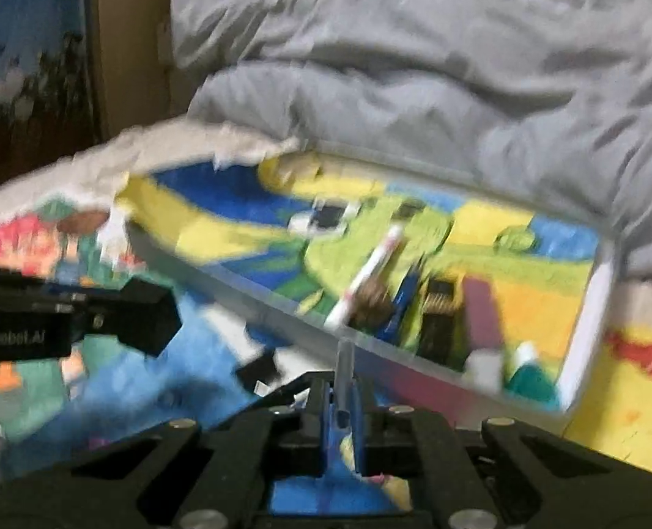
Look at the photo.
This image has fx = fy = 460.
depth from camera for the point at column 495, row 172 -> 16.2 in
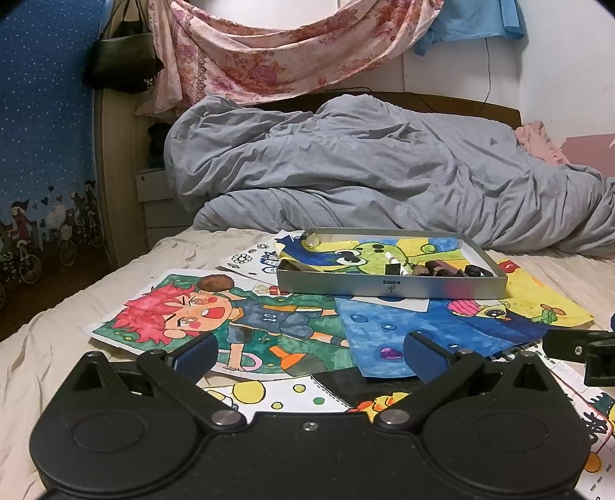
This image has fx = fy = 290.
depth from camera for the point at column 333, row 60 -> 42.2 in
